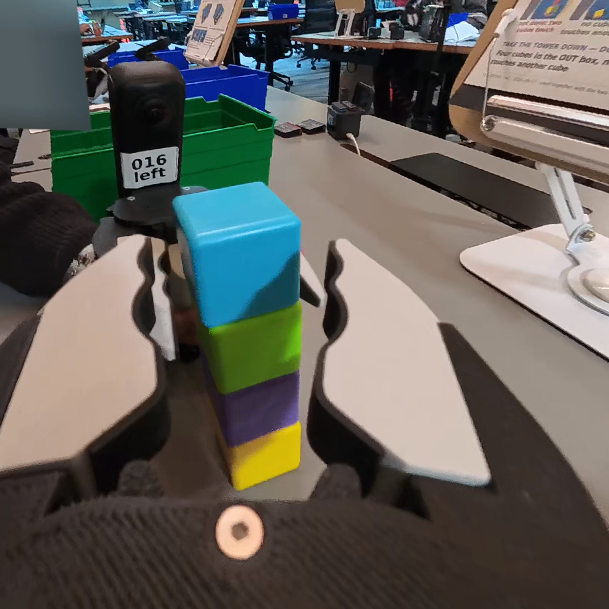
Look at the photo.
**Question:** Where along the depth axis is the blue cube @ (240, 249), counting from the camera?
**Answer:** ~0.135 metres

**Question:** Along the viewing direction, how far away is the white-based stand @ (532, 264)?
**Answer:** ~0.422 metres

**Question:** Compute the depth of the purple cube @ (260, 406) in camera coordinates.
**Answer:** ~0.195 metres

**Question:** i need the depth for the spot at (346, 576)
**Answer:** ~0.052 metres

